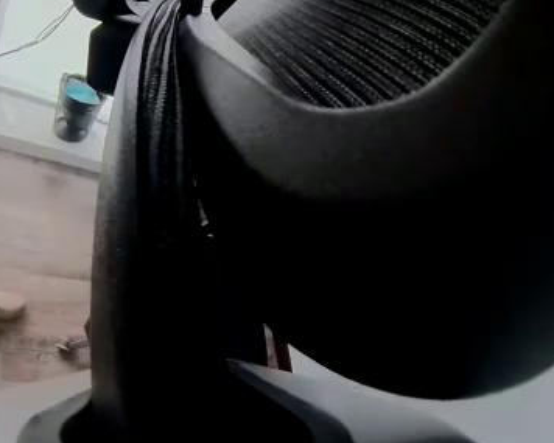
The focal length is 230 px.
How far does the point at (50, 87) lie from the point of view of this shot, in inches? 30.8 inches.
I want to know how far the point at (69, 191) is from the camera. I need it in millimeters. 807 millimeters.
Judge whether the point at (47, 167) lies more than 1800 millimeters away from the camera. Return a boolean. False
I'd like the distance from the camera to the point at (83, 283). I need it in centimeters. 69.8 centimeters.
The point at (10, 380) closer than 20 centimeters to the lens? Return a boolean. False
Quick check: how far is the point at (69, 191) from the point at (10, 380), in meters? 0.851 meters.
